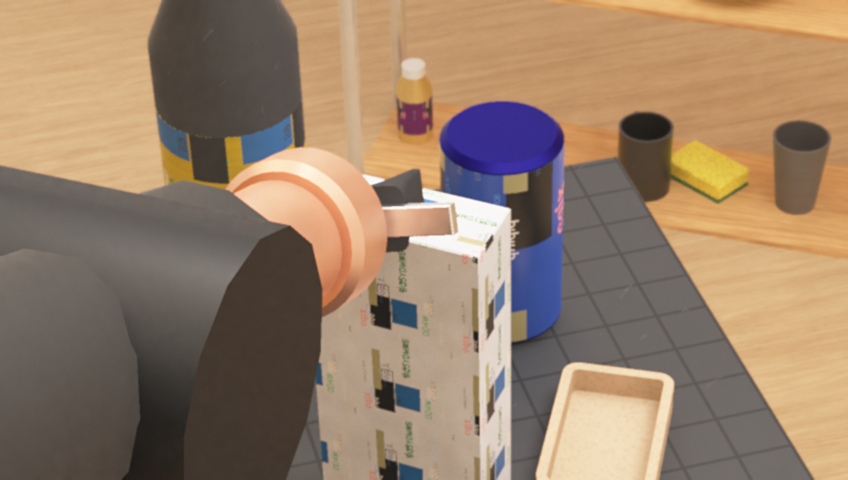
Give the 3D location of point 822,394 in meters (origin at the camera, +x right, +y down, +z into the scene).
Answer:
(0.442, 0.171, 2.264)

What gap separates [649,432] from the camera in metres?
1.06

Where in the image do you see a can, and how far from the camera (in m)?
(519,180), 1.053 m

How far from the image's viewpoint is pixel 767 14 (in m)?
2.32

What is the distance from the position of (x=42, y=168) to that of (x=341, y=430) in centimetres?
174.2

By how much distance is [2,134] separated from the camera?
106.82 inches

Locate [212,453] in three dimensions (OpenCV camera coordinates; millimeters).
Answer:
(-63, 64, 612)

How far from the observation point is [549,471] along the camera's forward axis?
102.7cm

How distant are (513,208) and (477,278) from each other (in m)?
0.18

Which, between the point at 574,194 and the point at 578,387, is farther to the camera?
the point at 574,194

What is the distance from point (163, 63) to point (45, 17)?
2.00 m

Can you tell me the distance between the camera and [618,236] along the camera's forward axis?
1.20m

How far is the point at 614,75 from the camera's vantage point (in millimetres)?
2789

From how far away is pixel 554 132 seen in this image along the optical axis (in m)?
1.07

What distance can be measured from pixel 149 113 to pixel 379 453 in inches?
71.79

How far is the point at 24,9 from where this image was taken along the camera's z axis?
296.9 cm

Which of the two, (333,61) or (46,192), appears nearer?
(46,192)

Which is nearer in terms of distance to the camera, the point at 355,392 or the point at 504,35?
the point at 355,392
